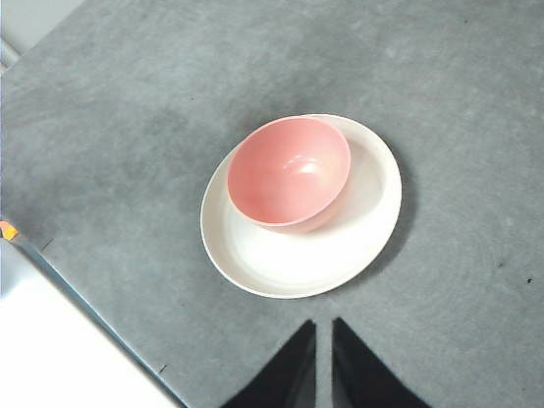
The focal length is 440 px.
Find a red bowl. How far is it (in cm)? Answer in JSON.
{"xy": [288, 172], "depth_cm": 45.6}
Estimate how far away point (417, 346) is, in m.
0.363
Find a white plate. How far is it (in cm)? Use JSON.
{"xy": [362, 209], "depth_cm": 42.5}
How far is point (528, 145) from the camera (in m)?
0.423
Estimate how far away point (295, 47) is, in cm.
56.1
